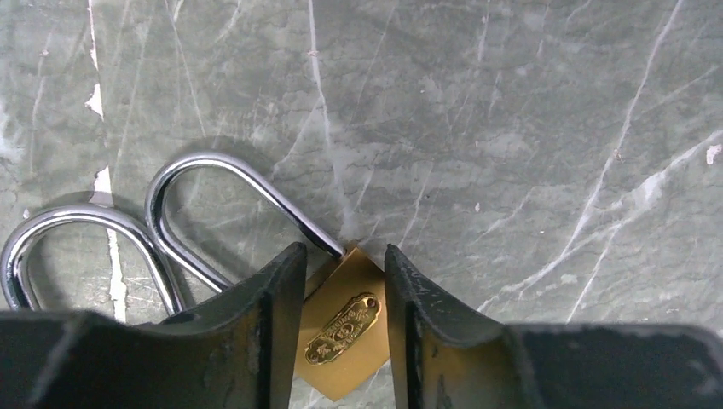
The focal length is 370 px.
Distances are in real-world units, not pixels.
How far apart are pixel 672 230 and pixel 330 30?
0.184 m

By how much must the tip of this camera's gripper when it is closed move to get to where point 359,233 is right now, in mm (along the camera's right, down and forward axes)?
(6, -6, 5)

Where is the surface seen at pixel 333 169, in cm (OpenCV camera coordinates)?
(-1.1, -1.5, 14.6)

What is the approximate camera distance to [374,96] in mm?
141

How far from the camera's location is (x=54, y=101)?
126 millimetres

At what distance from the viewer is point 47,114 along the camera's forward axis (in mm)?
127

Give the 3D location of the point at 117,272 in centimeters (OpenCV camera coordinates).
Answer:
(-9.6, 2.6, 14.5)

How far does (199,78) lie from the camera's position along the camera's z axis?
0.131 m

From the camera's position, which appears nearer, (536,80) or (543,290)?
(536,80)

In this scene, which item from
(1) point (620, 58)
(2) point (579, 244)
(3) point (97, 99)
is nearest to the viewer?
(3) point (97, 99)

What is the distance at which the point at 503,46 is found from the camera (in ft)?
0.467

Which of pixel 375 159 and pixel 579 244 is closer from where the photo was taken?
pixel 375 159

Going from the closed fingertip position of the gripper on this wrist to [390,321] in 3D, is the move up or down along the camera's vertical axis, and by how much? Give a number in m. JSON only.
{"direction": "down", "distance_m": 0.021}

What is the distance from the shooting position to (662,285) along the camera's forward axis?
18.4 centimetres

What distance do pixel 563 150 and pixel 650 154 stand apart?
4.3 cm

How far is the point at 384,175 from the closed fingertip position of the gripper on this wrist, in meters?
0.034

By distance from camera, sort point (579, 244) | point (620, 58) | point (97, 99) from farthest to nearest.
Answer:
point (579, 244) > point (620, 58) > point (97, 99)

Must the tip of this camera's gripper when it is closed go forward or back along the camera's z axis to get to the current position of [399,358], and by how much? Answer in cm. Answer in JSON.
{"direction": "back", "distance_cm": 5.6}

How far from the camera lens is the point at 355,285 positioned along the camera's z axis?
145mm

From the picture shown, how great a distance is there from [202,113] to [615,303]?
0.210m

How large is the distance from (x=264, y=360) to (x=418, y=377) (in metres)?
0.036

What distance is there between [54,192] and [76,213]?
12 millimetres

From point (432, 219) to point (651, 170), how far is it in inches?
4.13

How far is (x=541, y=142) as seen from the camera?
0.509ft

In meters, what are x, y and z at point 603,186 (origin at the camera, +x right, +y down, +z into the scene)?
(0.110, -0.009, 0.165)

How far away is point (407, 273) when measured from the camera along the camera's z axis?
0.106m

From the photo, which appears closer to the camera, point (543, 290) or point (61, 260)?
point (61, 260)
